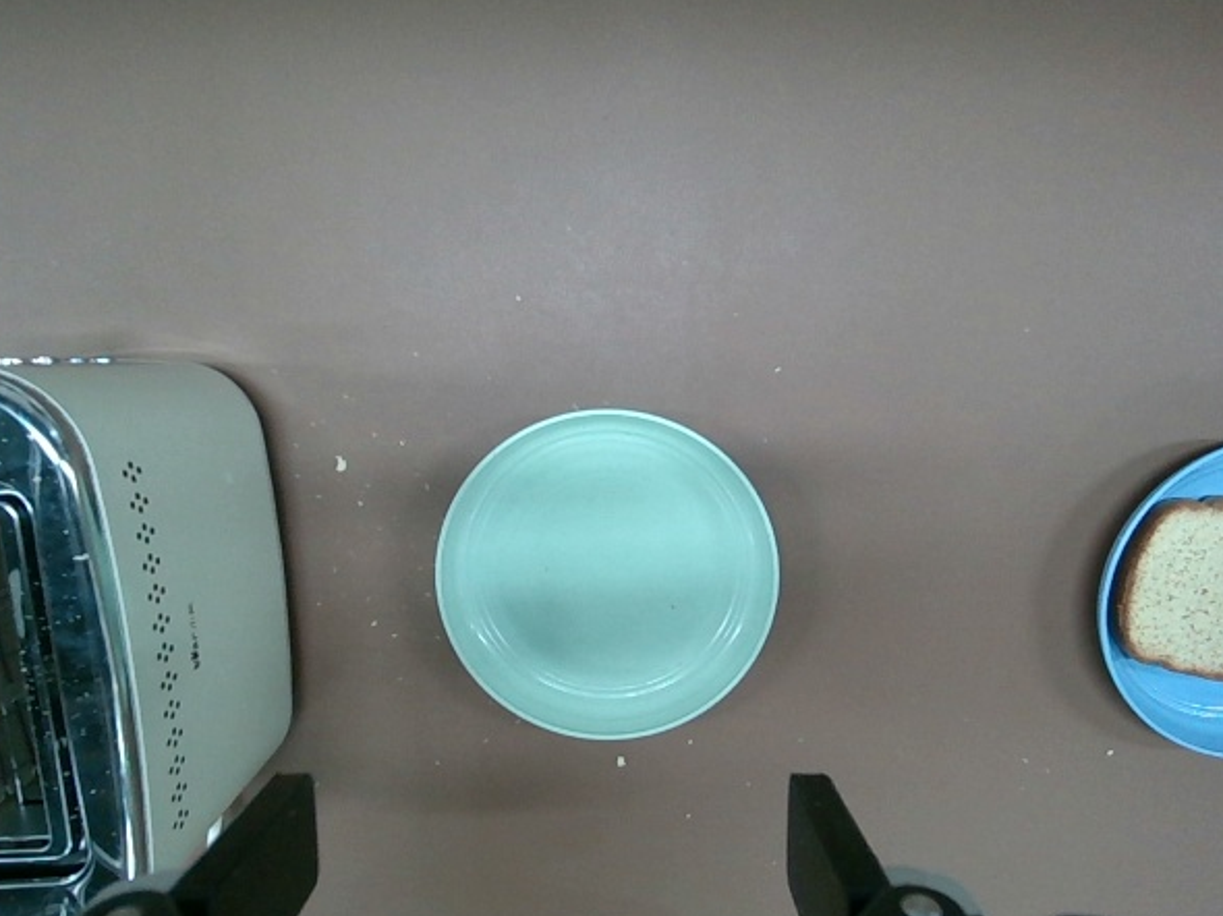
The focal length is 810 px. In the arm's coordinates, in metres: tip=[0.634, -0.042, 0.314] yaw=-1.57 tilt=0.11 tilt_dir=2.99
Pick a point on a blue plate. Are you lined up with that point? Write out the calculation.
Blue plate: pixel (610, 556)
Spot straight below the gripper: (597, 490)
Error right in the picture: about 0.008 m
Error up in the picture: about -0.041 m
Picture right, in the arm's axes = (cos(yaw), sin(yaw)) = (cos(-1.57), sin(-1.57)) = (0.001, -1.000)
Picture up, in the arm's axes = (-sin(yaw), cos(yaw)) = (1.000, 0.001)
Move = error right * picture right + error up * picture up = 0.008 * (0.001, -1.000) + (-0.041) * (1.000, 0.001) = (-0.041, -0.008) m
Target = tip + move = (0.634, -0.042) + (-0.041, -0.008) = (0.593, -0.050) m
Distance to move = sqrt((-0.041)^2 + (-0.008)^2) = 0.042 m
Lined up (within 0.02 m)? 0.042 >= 0.02, so no
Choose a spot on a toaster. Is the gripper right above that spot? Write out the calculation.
Toaster: pixel (112, 639)
Spot straight below the gripper: (597, 490)
Error right in the picture: about -0.185 m
Error up in the picture: about -0.023 m
Picture right, in the arm's axes = (cos(yaw), sin(yaw)) = (cos(-1.57), sin(-1.57)) = (0.001, -1.000)
Picture up, in the arm's axes = (-sin(yaw), cos(yaw)) = (1.000, 0.001)
Move = error right * picture right + error up * picture up = -0.185 * (0.001, -1.000) + (-0.023) * (1.000, 0.001) = (-0.023, 0.185) m
Target = tip + move = (0.634, -0.042) + (-0.023, 0.185) = (0.611, 0.143) m
Distance to move = sqrt((-0.023)^2 + 0.185^2) = 0.186 m
Lined up (within 0.02 m)? 0.186 >= 0.02, so no
